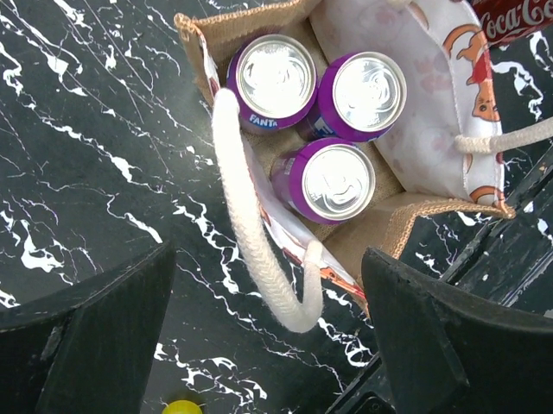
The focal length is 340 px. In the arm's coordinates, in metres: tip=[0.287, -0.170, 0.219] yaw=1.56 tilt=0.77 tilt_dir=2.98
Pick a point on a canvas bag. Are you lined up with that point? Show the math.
Canvas bag: at (438, 163)
Where the gripper would land if lowered straight down: (266, 252)
Error right in the image ≈ 0.146 m
Error up in the image ≈ 0.042 m
Image right, in the arm's axes = (cos(yaw), sin(yaw)) = (cos(1.56), sin(1.56)) = (0.011, 1.000)
Image up, in the arm's axes = (-sin(yaw), cos(yaw)) = (-1.000, 0.011)
Move = error right · image right + error up · image up = 0.146 · (0.011, 1.000) + 0.042 · (-1.000, 0.011) = (-0.040, 0.146) m
Goal = tip + move = (0.287, -0.170) + (-0.040, 0.146) = (0.247, -0.024) m
Length of the move = √((-0.040)² + 0.146²) = 0.151 m
Lined up (within 0.02 m)? 0.151 ≥ 0.02, so no
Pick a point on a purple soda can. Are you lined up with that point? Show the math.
Purple soda can: at (325, 178)
Where the gripper would land if lowered straight down: (266, 252)
Error right in the image ≈ 0.053 m
Error up in the image ≈ 0.031 m
Image right, in the arm's axes = (cos(yaw), sin(yaw)) = (cos(1.56), sin(1.56)) = (0.011, 1.000)
Image up, in the arm's axes = (-sin(yaw), cos(yaw)) = (-1.000, 0.011)
Move = error right · image right + error up · image up = 0.053 · (0.011, 1.000) + 0.031 · (-1.000, 0.011) = (-0.030, 0.053) m
Goal = tip + move = (0.287, -0.170) + (-0.030, 0.053) = (0.257, -0.117) m
Length of the move = √((-0.030)² + 0.053²) = 0.061 m
Lined up (within 0.02 m)? 0.061 ≥ 0.02, so no
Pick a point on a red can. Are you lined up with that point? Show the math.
Red can: at (507, 21)
Where the gripper would land if lowered straight down: (266, 252)
Error right in the image ≈ 0.240 m
Error up in the image ≈ 0.173 m
Image right, in the arm's axes = (cos(yaw), sin(yaw)) = (cos(1.56), sin(1.56)) = (0.011, 1.000)
Image up, in the arm's axes = (-sin(yaw), cos(yaw)) = (-1.000, 0.011)
Move = error right · image right + error up · image up = 0.240 · (0.011, 1.000) + 0.173 · (-1.000, 0.011) = (-0.170, 0.242) m
Goal = tip + move = (0.287, -0.170) + (-0.170, 0.242) = (0.117, 0.072) m
Length of the move = √((-0.170)² + 0.242²) = 0.296 m
Lined up (within 0.02 m)? 0.296 ≥ 0.02, so no
